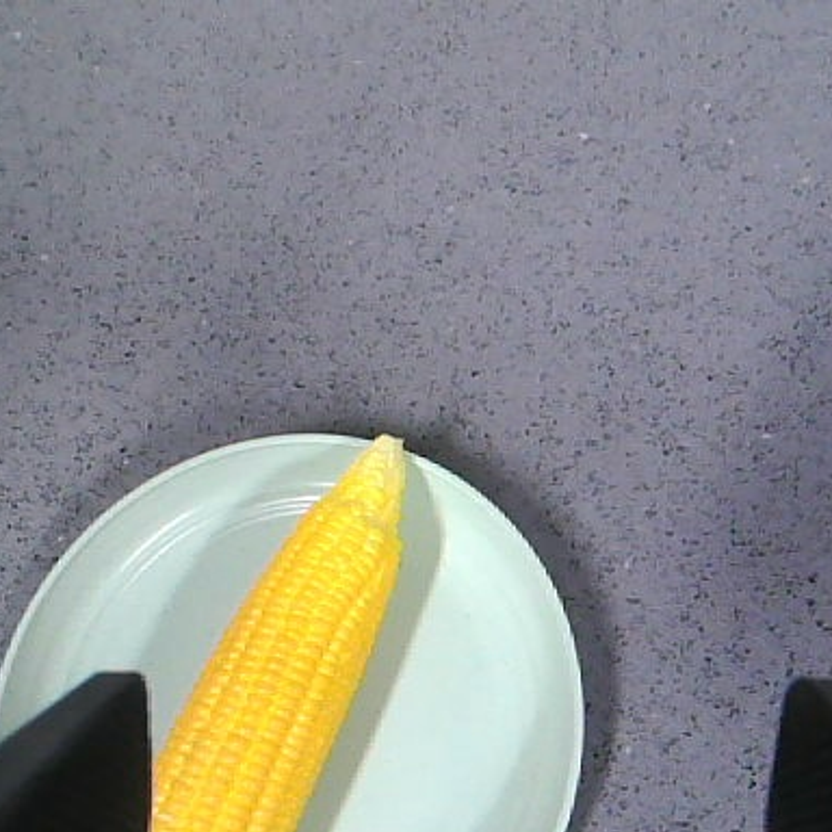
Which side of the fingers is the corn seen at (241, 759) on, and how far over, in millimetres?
Left 65 mm.

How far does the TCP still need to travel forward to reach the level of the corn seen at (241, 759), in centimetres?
16.7 cm.

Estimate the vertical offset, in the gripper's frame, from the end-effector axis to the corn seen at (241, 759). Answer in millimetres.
Down 118 mm.

